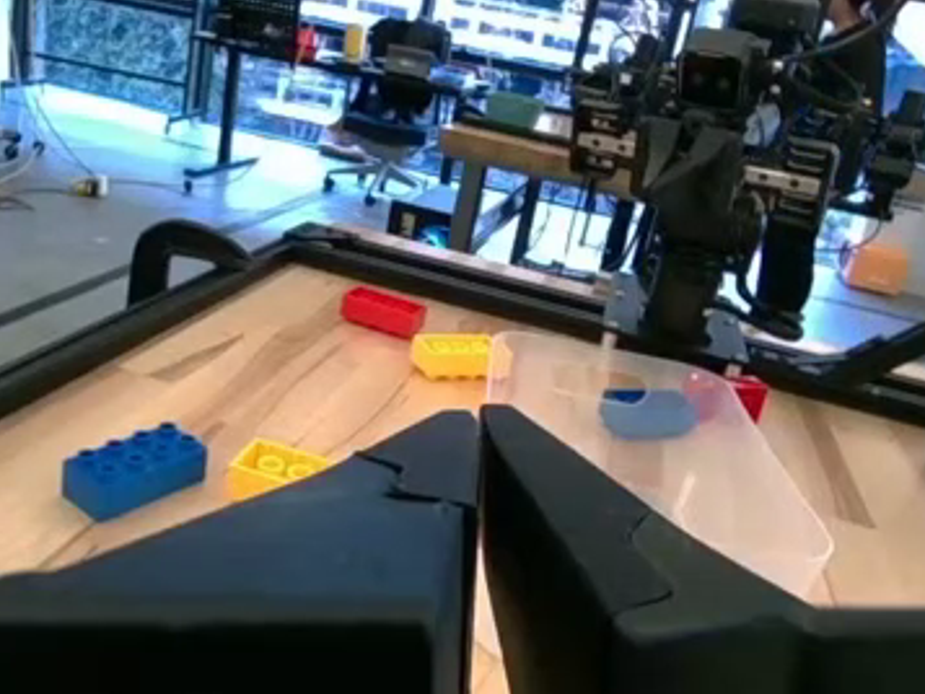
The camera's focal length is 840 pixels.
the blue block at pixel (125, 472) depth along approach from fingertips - 10 in
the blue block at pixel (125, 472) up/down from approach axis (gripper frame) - down: 6 in
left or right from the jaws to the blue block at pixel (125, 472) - left
